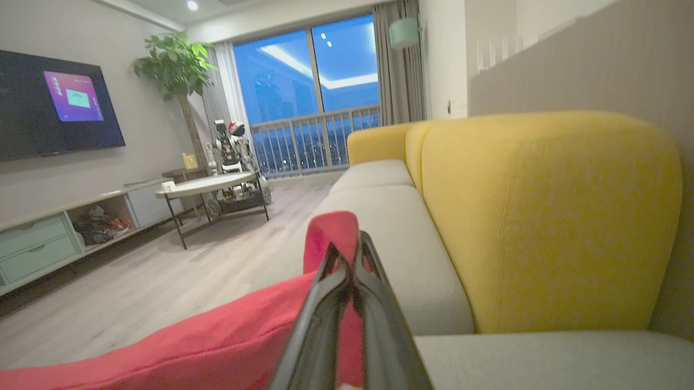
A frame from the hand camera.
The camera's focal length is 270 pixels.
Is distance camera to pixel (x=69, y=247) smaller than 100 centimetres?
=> no
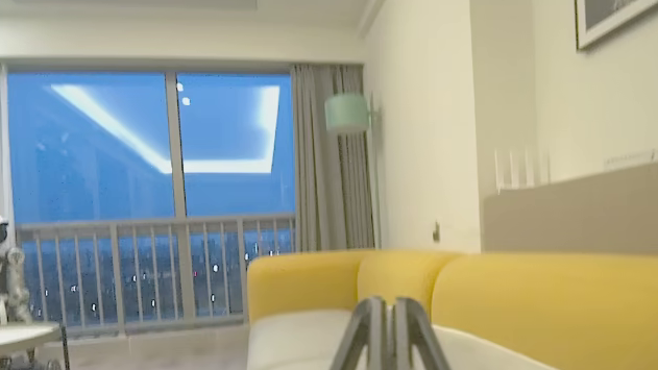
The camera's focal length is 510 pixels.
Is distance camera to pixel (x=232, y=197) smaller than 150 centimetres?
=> no
